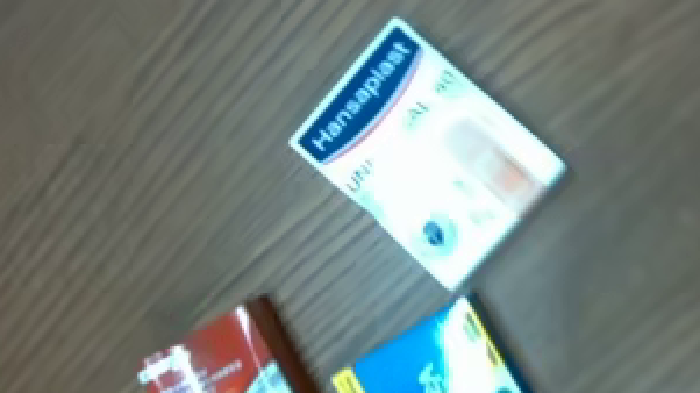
Prompt: So which is further, the spot at pixel (x=205, y=8) or the spot at pixel (x=640, y=249)?
Response: spot at pixel (x=205, y=8)

Prompt: Tell me the distance between the spot at pixel (x=205, y=8) and the spot at pixel (x=640, y=249). In m, please.
Response: 0.264

Prompt: How much distance separates the camera from the spot at pixel (x=389, y=324) in m?
Response: 0.396

Prompt: Could you estimate how far the spot at pixel (x=508, y=317) is from the camera in m?
Response: 0.379

Prompt: Depth to the spot at pixel (x=308, y=356), please. In m, please.
Response: 0.407

